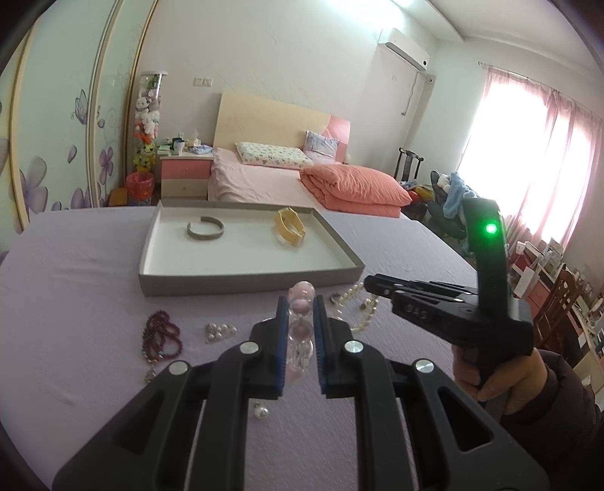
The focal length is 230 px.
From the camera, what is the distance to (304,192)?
159.8cm

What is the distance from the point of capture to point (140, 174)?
1570 millimetres

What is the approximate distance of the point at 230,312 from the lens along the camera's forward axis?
0.262 m

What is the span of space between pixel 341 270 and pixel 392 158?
3283mm

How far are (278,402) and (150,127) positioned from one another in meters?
2.120

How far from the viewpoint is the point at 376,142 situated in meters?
2.792

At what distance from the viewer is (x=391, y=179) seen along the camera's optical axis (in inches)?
63.18

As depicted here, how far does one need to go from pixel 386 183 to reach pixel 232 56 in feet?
5.913

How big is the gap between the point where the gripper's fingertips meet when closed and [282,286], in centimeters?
18.4

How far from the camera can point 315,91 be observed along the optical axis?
2.076 m

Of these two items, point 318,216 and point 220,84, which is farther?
point 220,84

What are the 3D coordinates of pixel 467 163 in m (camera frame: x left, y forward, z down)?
(-2.063, 2.185, -1.024)

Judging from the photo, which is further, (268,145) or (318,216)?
(268,145)

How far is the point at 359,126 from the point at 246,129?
142.1cm

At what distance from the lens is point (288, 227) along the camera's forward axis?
0.458m

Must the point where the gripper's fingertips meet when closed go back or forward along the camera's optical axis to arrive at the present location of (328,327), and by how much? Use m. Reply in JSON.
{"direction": "back", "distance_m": 0.044}

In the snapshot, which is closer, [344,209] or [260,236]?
[260,236]

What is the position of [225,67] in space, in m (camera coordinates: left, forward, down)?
(0.693, 1.584, -1.649)

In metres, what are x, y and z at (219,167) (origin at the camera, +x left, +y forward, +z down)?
(0.627, 1.637, -0.609)

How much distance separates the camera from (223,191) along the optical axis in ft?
4.548

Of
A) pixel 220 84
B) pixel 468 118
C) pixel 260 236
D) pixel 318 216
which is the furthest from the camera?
pixel 468 118

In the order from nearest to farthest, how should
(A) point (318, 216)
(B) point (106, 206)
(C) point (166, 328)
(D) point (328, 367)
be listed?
(D) point (328, 367) < (C) point (166, 328) < (A) point (318, 216) < (B) point (106, 206)

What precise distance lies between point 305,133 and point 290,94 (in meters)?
0.458

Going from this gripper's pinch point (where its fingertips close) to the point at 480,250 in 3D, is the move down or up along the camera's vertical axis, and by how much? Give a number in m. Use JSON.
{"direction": "up", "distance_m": 0.032}

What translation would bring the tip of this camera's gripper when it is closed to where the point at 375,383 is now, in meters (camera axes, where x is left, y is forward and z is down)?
(-0.022, -0.075, 0.005)

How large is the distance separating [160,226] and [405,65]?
3467 millimetres

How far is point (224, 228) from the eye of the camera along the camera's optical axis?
1.334 feet
